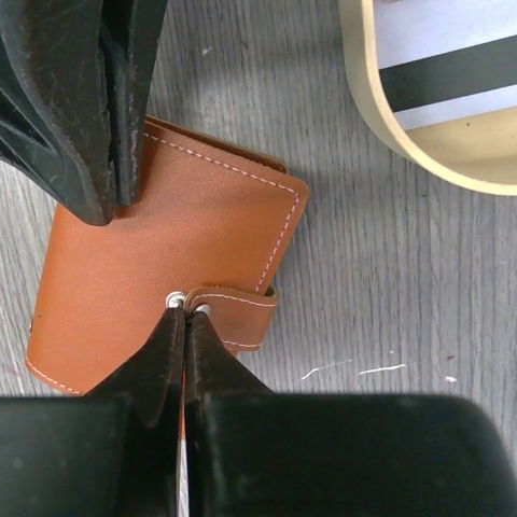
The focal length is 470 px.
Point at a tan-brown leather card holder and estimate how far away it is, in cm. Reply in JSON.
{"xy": [196, 241], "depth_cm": 15.0}
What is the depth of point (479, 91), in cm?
12.9
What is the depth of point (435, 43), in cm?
12.7
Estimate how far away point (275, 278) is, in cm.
17.0
